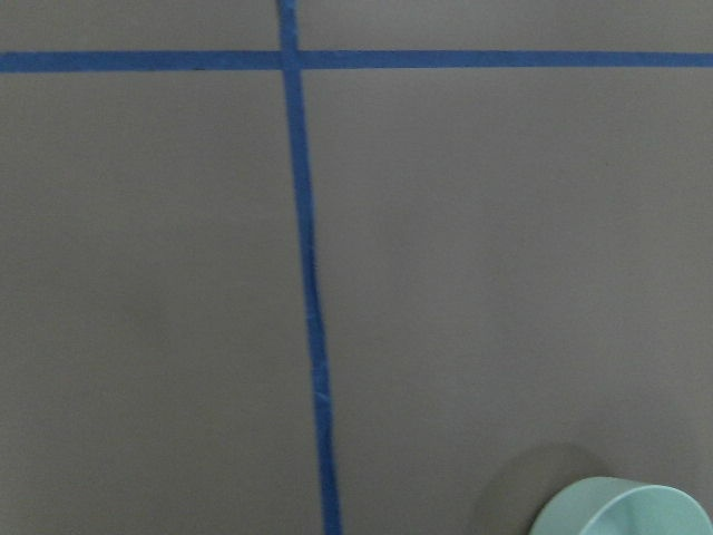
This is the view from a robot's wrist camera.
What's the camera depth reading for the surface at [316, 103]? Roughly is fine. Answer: about 27 cm
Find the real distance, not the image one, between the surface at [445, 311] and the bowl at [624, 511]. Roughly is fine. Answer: about 18 cm
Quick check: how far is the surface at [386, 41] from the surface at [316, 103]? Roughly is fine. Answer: about 5 cm
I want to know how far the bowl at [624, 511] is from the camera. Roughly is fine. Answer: about 33 cm
